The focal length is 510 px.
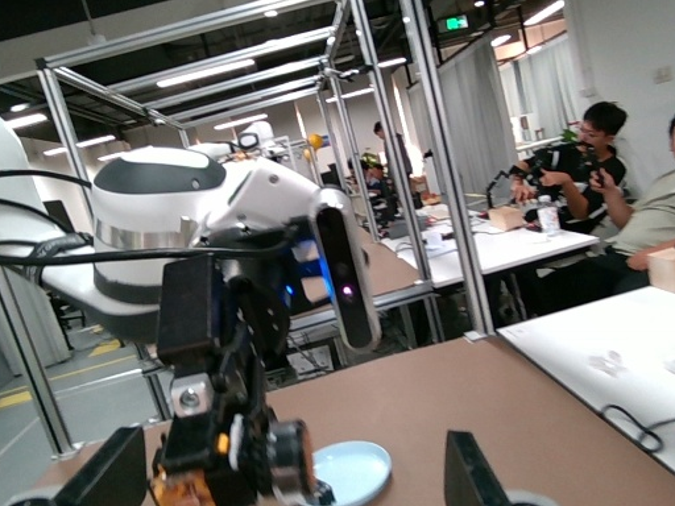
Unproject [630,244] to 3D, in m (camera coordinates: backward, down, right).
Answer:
(-2.130, -0.036, 1.228)

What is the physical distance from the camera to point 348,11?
6.508 feet

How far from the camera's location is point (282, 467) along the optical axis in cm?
27.6

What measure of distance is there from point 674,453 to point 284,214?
72.5 centimetres

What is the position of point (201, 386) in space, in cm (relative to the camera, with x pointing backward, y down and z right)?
(-28.1, 7.4, -7.6)

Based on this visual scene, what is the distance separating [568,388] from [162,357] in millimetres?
907

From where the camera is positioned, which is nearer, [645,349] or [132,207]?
[132,207]

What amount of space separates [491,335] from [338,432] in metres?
0.506

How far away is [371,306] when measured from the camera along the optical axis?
33.6cm

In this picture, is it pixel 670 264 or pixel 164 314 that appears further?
pixel 670 264

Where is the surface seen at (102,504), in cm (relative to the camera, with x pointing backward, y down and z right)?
(-12.0, 6.0, -5.6)

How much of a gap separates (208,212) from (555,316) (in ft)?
3.845

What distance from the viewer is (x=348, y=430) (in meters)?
1.050

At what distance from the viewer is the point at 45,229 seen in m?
0.451

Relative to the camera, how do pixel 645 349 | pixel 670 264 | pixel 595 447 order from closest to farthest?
pixel 595 447
pixel 645 349
pixel 670 264

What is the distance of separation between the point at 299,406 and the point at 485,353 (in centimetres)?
46.2

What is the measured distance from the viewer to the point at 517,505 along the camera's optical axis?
11.0cm

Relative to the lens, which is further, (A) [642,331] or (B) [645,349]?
(A) [642,331]

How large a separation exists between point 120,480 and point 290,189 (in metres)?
0.254

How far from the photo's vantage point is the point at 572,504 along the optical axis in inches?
27.46

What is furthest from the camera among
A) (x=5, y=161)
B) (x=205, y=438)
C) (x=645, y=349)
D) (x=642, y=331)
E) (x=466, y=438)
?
(x=642, y=331)

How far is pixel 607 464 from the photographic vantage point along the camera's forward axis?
2.476ft

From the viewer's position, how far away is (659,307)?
121.9 cm
